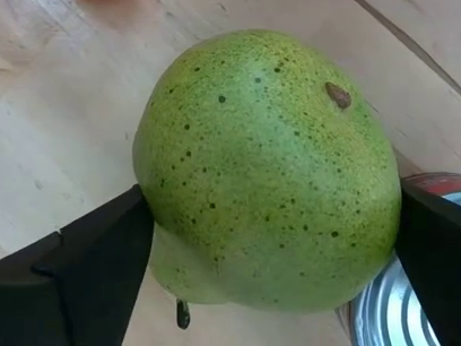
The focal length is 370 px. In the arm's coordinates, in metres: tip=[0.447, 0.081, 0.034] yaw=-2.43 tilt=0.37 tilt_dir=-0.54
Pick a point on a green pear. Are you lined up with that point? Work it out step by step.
Green pear: pixel (269, 170)
Where the gripper would land: (279, 204)
Error right in the picture ≈ -0.002 m
Error up in the picture ≈ 0.012 m
Picture right, in the arm's axes = (cos(yaw), sin(yaw)) = (cos(-2.43), sin(-2.43)) = (-0.757, -0.653)
Picture up, in the arm's axes = (-sin(yaw), cos(yaw)) = (0.653, -0.757)
Move = error right × picture right + error up × picture up = -0.002 × (-0.757, -0.653) + 0.012 × (0.653, -0.757) = (0.009, -0.008) m
Target = tip + move = (0.447, 0.081) + (0.009, -0.008) = (0.456, 0.073) m
Distance to move = √(0.009² + (-0.008)²) = 0.012 m
Lined up (within 0.02 m)? 0.012 < 0.02, so yes
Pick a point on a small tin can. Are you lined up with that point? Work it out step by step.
Small tin can: pixel (399, 306)
Where the gripper would land: (279, 204)
Error right in the picture ≈ 0.037 m
Error up in the picture ≈ -0.033 m
Picture right, in the arm's axes = (cos(yaw), sin(yaw)) = (cos(-2.43), sin(-2.43)) = (-0.757, -0.653)
Picture up, in the arm's axes = (-sin(yaw), cos(yaw)) = (0.653, -0.757)
Move = error right × picture right + error up × picture up = 0.037 × (-0.757, -0.653) + (-0.033) × (0.653, -0.757) = (-0.050, 0.001) m
Target = tip + move = (0.447, 0.081) + (-0.050, 0.001) = (0.397, 0.082) m
Distance to move = √((-0.050)² + 0.001²) = 0.050 m
Lined up (within 0.02 m)? 0.050 ≥ 0.02, so no
